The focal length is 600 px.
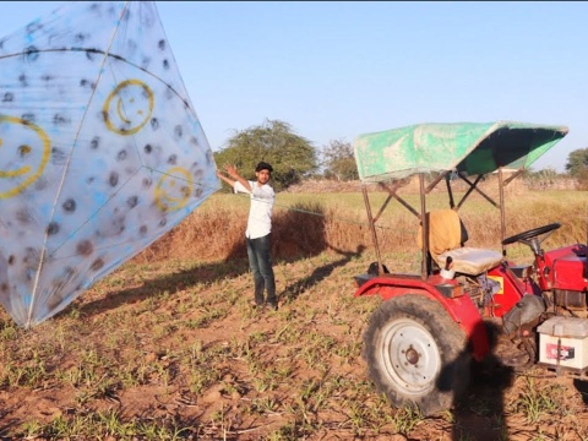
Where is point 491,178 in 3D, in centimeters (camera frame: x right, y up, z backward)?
(191, 41, -571)

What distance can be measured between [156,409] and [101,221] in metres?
2.48

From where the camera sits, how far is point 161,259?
12192mm

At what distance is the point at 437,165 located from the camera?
3962 millimetres

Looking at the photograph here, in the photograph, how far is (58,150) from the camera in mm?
5557

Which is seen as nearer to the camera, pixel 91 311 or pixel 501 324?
pixel 501 324

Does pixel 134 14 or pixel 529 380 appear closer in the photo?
pixel 529 380

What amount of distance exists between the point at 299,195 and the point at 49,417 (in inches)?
554

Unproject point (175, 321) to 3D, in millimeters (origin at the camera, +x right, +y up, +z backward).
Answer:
(-1325, -1135, -6776)

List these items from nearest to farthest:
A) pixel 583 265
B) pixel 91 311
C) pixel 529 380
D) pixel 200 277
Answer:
1. pixel 583 265
2. pixel 529 380
3. pixel 91 311
4. pixel 200 277

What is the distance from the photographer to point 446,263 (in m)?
4.25

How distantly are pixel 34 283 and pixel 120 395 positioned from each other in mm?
1867

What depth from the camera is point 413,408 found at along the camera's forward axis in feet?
13.1

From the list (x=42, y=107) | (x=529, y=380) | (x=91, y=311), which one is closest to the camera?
(x=529, y=380)

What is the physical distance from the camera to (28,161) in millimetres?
5405

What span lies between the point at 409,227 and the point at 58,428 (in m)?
11.2

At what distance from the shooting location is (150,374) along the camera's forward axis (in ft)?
16.2

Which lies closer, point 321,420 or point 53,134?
point 321,420

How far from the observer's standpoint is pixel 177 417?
408 centimetres

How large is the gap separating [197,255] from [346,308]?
5881 mm

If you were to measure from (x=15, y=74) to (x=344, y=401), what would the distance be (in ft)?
12.6

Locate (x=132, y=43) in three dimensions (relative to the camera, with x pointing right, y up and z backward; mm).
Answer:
(-1609, 1771, -6056)

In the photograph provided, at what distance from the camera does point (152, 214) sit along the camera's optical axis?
653cm
